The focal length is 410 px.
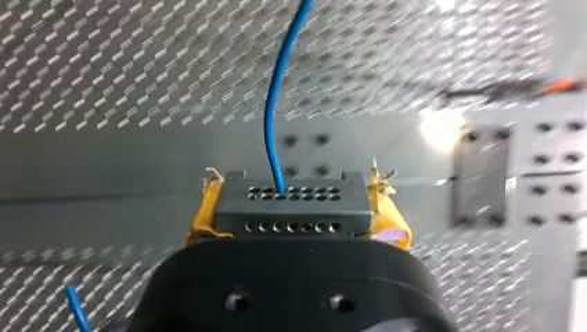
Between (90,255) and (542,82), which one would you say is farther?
(90,255)

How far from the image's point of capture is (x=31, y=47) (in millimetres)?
385

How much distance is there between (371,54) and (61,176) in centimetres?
31.9

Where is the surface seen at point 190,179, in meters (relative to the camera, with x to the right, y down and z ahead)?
(-0.100, 0.008, 0.404)

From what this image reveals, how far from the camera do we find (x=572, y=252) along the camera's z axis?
0.416 meters

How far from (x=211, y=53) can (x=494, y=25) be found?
0.859 feet

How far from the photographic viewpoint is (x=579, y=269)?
0.449 metres

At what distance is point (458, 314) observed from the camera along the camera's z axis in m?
0.425

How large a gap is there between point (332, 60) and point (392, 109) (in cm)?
7.3

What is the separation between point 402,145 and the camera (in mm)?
399

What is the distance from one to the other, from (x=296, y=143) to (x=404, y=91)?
0.369 ft

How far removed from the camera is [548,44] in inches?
15.12

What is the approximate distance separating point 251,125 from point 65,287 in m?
0.250

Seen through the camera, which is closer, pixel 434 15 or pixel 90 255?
pixel 434 15

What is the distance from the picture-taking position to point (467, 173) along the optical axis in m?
0.401

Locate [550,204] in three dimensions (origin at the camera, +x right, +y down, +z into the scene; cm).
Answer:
(25.3, 3.3, 40.8)

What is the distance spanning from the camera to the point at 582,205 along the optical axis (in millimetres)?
408

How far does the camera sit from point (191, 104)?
393 mm

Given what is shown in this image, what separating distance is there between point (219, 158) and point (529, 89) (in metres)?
0.300

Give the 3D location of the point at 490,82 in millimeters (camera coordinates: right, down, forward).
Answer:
(186, -83, 390)
